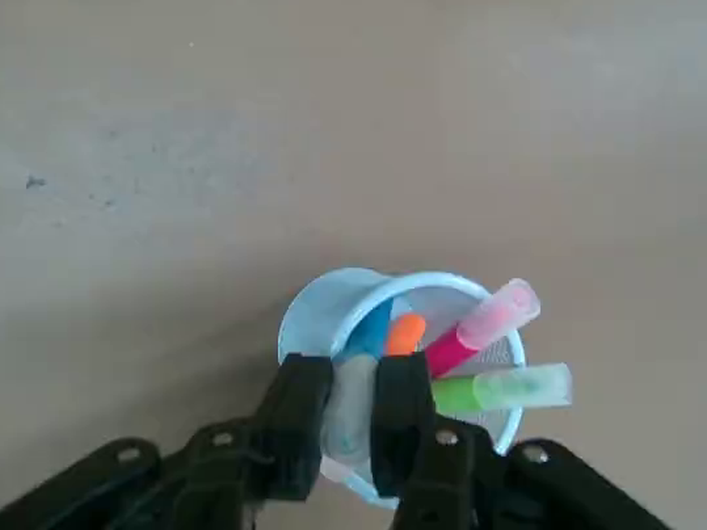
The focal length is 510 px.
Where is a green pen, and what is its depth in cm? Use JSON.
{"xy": [501, 390], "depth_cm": 20.2}
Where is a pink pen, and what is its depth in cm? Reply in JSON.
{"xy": [482, 327], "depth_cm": 20.4}
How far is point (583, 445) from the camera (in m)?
0.34
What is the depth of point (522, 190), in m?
0.33
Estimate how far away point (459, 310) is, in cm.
21.9
